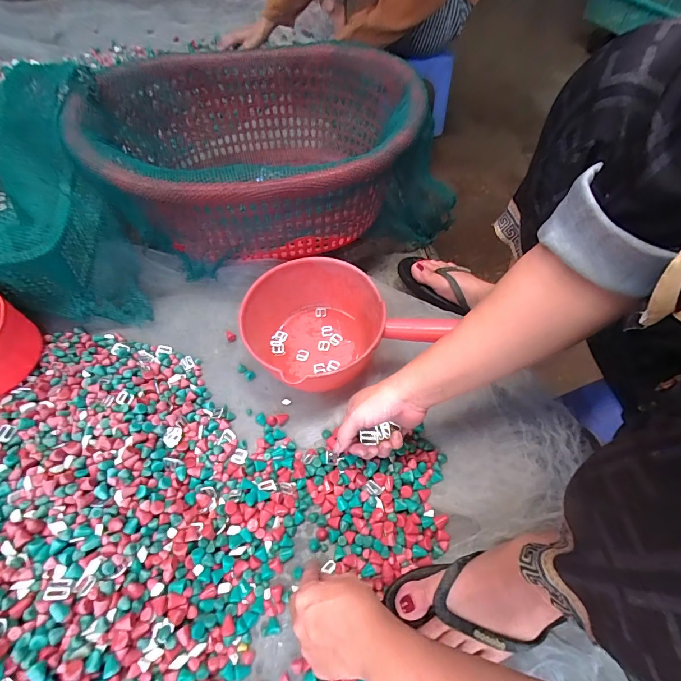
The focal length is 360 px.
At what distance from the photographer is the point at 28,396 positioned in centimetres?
47.1

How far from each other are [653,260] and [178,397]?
0.52 metres

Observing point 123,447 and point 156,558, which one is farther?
point 123,447

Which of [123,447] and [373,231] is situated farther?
[373,231]

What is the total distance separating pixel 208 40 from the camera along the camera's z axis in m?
1.07

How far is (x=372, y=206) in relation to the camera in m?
0.61

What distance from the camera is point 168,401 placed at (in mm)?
500

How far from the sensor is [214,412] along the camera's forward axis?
0.50 m

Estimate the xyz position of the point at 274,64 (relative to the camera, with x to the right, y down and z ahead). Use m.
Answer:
(-0.125, -0.518, 0.681)

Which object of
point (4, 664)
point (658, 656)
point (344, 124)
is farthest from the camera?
point (344, 124)

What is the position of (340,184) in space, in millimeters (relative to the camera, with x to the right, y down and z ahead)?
(0, -215, 501)

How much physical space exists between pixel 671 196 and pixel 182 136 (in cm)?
80.3

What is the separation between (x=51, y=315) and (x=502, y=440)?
651 mm

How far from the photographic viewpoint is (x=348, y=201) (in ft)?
1.80

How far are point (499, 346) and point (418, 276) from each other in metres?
0.29

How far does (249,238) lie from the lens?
0.56 metres

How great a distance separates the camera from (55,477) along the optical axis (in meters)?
0.41

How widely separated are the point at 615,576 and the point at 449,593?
0.25 metres

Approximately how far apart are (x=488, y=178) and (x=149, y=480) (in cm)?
106.8

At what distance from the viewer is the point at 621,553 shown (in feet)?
0.55

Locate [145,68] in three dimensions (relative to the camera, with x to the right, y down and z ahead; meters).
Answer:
(-0.321, -0.447, 0.596)

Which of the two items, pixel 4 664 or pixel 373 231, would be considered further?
pixel 373 231

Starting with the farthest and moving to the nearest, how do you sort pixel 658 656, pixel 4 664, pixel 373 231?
pixel 373 231 > pixel 4 664 > pixel 658 656
